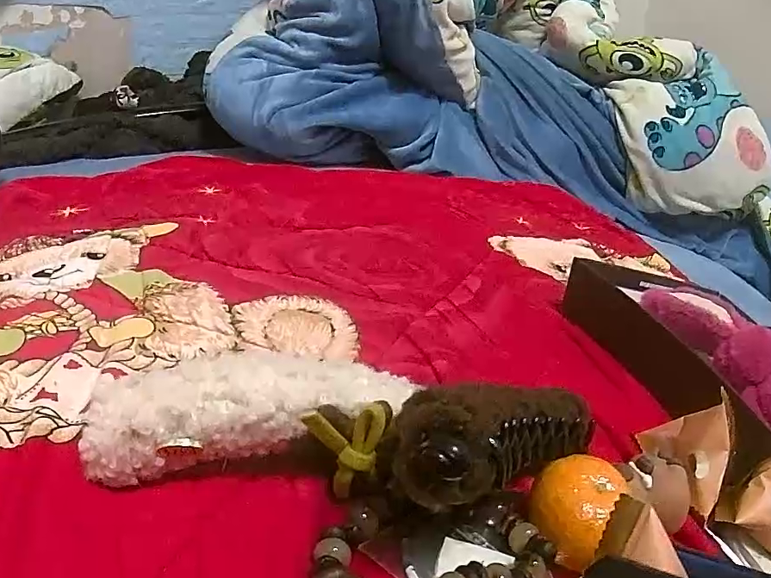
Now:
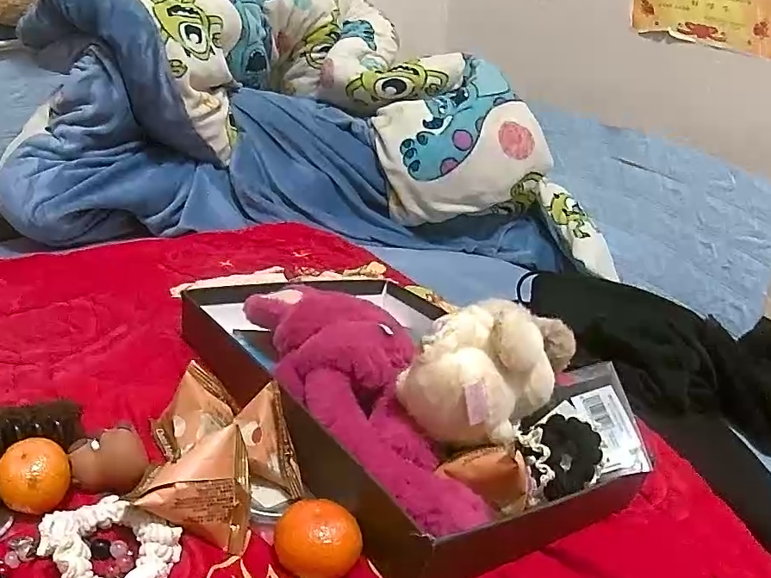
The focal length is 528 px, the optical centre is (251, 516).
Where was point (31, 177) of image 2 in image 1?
[261, 80]
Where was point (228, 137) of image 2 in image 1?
[475, 78]
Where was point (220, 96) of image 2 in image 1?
[465, 33]
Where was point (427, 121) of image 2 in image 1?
[670, 107]
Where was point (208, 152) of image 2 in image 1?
[454, 89]
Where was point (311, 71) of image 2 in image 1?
[535, 26]
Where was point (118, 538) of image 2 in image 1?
out of view
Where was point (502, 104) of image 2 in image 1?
[737, 108]
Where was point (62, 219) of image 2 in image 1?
[304, 131]
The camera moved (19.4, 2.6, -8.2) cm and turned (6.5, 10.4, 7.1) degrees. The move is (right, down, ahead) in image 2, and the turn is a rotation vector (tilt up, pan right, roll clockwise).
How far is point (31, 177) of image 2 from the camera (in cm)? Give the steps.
In image 1: (261, 80)
Lens distortion: too large to triangulate
Depth: about 66.3 cm
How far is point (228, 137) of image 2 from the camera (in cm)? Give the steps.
In image 1: (475, 78)
Lens distortion: too large to triangulate
Depth: about 75.0 cm
